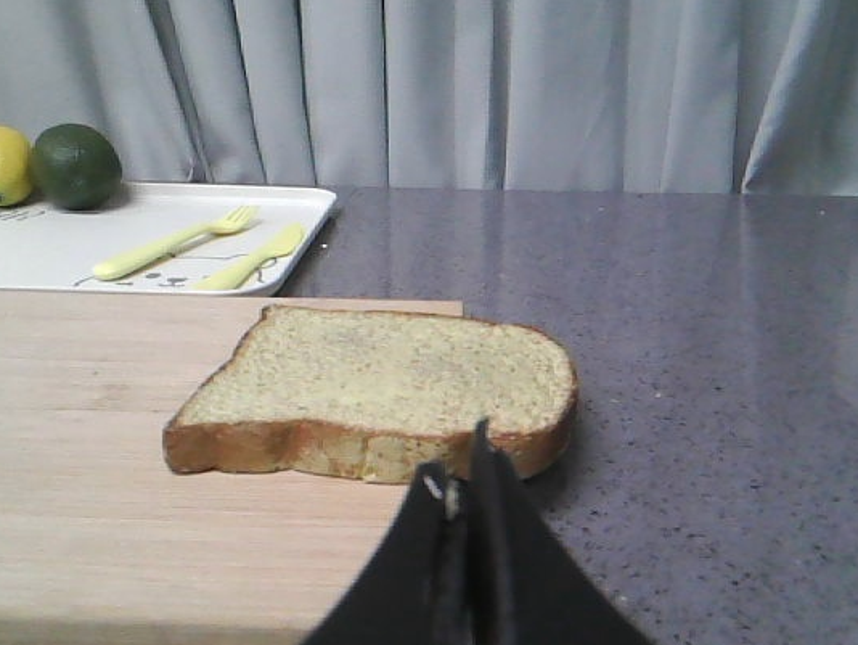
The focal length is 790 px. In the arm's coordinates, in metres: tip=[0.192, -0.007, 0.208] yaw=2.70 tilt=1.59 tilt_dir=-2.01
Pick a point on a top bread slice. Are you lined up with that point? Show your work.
Top bread slice: pixel (367, 394)
Going straight down, the gripper lands: below the image
Offset right in the image ≈ -0.037 m
Offset up in the image ≈ 0.167 m
Image right, in the arm's axes = (cos(yaw), sin(yaw)) = (cos(2.70), sin(2.70)) = (-0.904, 0.427)
Image up, in the arm's axes = (-sin(yaw), cos(yaw)) = (-0.427, -0.904)
Move = offset right · image right + offset up · image up = -0.037 · (-0.904, 0.427) + 0.167 · (-0.427, -0.904) = (-0.038, -0.167) m
New position = tip + move = (0.192, -0.007) + (-0.038, -0.167) = (0.154, -0.174) m
Distance to move = √((-0.038)² + (-0.167)²) = 0.171 m
Lined up (within 0.02 m)? 0.171 ≥ 0.02, so no
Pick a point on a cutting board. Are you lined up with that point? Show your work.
Cutting board: pixel (85, 554)
Going straight down, the gripper lands: below the image
Offset right in the image ≈ -0.114 m
Offset up in the image ≈ 0.099 m
Image right, in the arm's axes = (cos(yaw), sin(yaw)) = (cos(2.70), sin(2.70)) = (-0.904, 0.427)
Image up, in the arm's axes = (-sin(yaw), cos(yaw)) = (-0.427, -0.904)
Move = offset right · image right + offset up · image up = -0.114 · (-0.904, 0.427) + 0.099 · (-0.427, -0.904) = (0.061, -0.138) m
New position = tip + move = (0.192, -0.007) + (0.061, -0.138) = (0.253, -0.145) m
Distance to move = √(0.061² + (-0.138)²) = 0.151 m
Lined up (within 0.02 m)? 0.151 ≥ 0.02, so no
